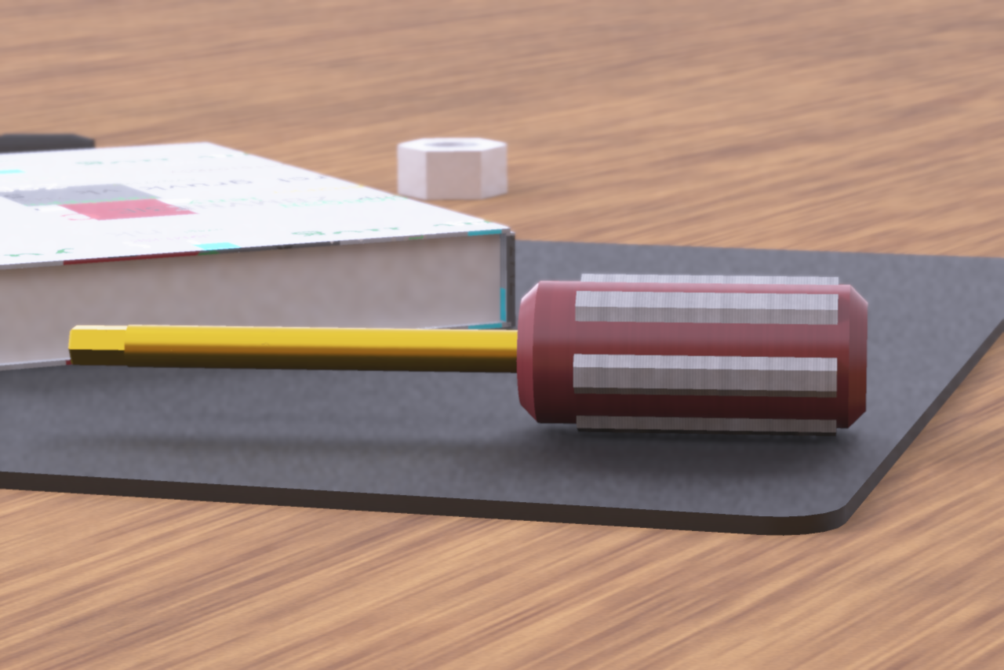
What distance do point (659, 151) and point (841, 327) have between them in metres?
0.45

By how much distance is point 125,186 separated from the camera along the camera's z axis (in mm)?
744

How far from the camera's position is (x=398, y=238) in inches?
26.18

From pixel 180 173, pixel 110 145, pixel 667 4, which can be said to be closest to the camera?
pixel 180 173

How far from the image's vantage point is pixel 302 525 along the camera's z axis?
517mm

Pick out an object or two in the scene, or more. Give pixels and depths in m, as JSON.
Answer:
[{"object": "screwdriver", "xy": [589, 352], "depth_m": 0.561}]

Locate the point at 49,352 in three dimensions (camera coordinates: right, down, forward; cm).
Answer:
(-8.6, 0.3, 63.9)

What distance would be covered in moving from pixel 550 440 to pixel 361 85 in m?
0.66

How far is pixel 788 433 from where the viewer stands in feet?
1.86

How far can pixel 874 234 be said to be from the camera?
0.83m

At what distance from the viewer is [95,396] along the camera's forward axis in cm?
60.7

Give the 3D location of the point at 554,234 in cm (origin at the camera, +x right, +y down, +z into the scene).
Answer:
(1.3, -2.5, 83.1)

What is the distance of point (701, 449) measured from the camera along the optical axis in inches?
21.98

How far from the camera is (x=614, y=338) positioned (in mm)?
561

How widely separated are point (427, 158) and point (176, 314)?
0.25 meters

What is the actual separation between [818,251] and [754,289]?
218mm

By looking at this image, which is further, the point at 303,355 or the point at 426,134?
the point at 426,134

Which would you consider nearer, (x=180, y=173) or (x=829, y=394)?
(x=829, y=394)
